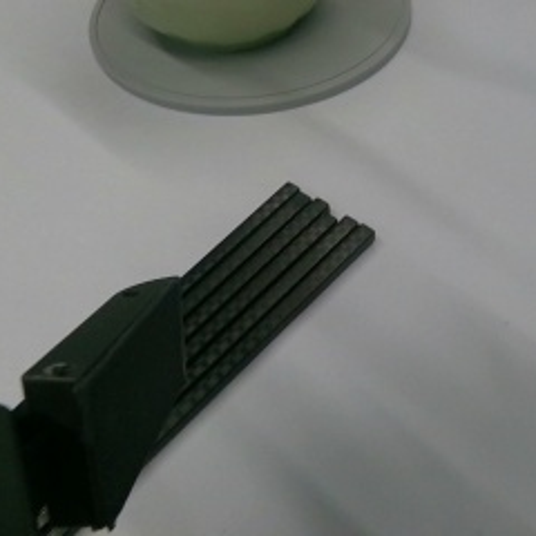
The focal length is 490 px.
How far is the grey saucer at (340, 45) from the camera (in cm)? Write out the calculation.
True size ≈ 13.6 cm
Edge pixels: (97, 56), (391, 56)
Apparent size = 391 - 97 = 294 px
Depth = focal length * true size / apparent size = 490 * 13.6 / 294 = 22.7 cm
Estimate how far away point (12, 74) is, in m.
0.23
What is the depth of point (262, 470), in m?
0.13
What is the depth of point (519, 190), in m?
0.18
